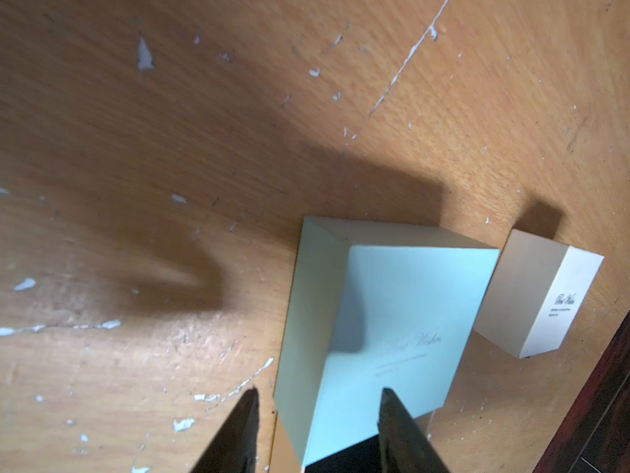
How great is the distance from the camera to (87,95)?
7.5cm

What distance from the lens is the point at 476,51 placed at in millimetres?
141

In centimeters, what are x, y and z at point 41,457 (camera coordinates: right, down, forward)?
(-10.1, 7.6, 9.8)

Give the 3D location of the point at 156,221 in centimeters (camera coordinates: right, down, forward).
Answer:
(-5.4, -0.5, 9.3)

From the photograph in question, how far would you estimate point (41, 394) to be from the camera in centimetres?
9.2

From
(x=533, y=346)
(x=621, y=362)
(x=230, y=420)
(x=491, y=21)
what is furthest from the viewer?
(x=621, y=362)

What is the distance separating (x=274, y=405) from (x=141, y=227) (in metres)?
0.11

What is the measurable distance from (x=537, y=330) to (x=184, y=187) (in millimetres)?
244

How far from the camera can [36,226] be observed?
0.256 feet

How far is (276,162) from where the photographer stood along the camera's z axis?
107mm

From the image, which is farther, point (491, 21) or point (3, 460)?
point (491, 21)

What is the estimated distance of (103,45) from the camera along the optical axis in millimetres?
74

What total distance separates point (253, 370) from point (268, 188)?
3.26 inches

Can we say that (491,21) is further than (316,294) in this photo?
Yes

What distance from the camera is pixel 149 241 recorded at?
9.4 centimetres

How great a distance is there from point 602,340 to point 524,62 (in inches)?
21.72

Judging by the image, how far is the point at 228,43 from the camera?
8.8cm

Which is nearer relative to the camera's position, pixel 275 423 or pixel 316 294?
pixel 316 294

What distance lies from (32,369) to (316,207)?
0.368ft

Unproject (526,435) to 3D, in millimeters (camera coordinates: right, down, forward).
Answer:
(323, 286, 433)

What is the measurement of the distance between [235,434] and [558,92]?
254 mm

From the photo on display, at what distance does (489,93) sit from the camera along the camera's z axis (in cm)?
15.5

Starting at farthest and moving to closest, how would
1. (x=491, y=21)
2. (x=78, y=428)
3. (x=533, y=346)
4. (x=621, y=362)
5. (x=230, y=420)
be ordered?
(x=621, y=362), (x=533, y=346), (x=491, y=21), (x=78, y=428), (x=230, y=420)
